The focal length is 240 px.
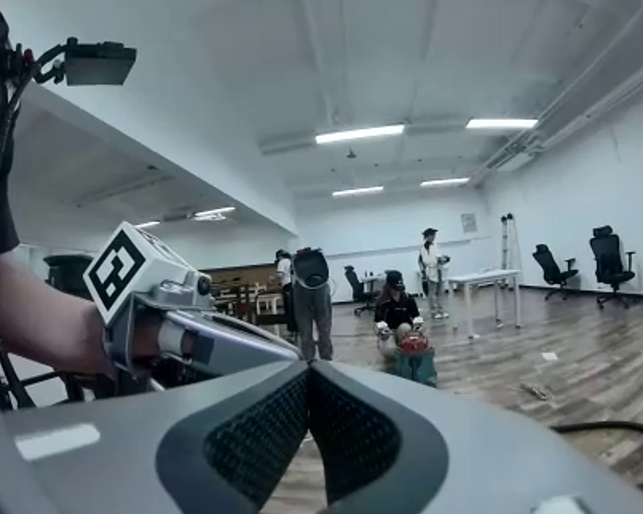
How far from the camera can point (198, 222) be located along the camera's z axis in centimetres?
622.8

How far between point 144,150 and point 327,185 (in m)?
4.53

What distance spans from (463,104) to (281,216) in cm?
413.3

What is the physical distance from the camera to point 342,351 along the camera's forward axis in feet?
9.70

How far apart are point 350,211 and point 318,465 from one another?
518.2 cm

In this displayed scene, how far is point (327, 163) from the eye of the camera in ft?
16.67

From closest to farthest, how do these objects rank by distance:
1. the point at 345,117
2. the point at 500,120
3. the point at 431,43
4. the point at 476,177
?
the point at 431,43 → the point at 500,120 → the point at 345,117 → the point at 476,177

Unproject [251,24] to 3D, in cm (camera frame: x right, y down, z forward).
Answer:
(-74.4, -252.0, 194.0)

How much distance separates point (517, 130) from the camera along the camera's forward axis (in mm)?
3555

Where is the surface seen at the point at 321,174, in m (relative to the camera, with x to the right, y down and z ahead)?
(0.006, -1.963, 5.604)

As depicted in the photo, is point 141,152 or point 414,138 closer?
point 141,152

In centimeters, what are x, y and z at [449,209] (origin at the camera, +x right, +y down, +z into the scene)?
(307.1, -111.1, 541.6)

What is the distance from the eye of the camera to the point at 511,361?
1.86m

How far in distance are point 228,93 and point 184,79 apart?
1.01 m

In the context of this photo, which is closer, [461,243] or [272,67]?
[272,67]

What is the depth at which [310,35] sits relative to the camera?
217.1 cm

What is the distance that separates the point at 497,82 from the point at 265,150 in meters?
4.13

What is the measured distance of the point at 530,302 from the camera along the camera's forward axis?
12.126ft

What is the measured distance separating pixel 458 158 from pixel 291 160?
3.91 m

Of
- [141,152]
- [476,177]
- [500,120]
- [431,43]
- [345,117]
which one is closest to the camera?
[141,152]

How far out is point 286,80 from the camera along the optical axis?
112.87 inches

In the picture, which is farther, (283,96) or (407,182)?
(407,182)

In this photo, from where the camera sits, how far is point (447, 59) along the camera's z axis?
8.251 ft
